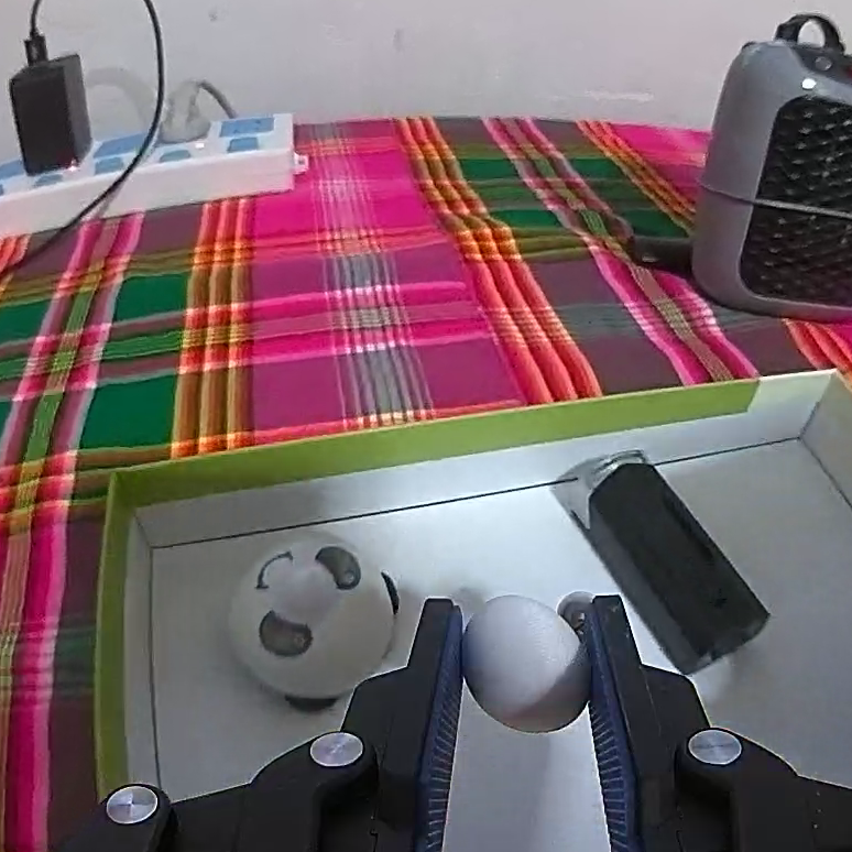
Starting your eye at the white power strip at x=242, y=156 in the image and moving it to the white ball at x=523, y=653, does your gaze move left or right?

right

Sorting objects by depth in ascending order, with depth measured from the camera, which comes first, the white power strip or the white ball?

the white ball

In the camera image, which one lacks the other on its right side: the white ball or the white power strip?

the white ball

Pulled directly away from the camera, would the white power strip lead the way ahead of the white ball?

yes

